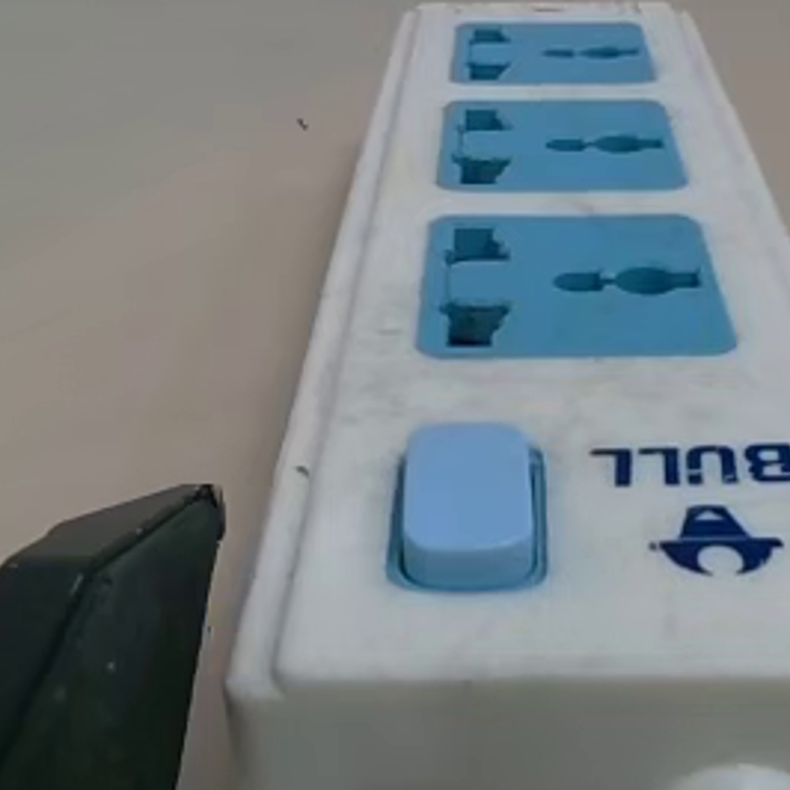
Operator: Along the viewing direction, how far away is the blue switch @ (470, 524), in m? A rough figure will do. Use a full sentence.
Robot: The distance from the camera to the blue switch @ (470, 524) is 0.09 metres.
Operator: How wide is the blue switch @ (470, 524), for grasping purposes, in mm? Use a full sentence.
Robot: The blue switch @ (470, 524) has a width of 12 millimetres.
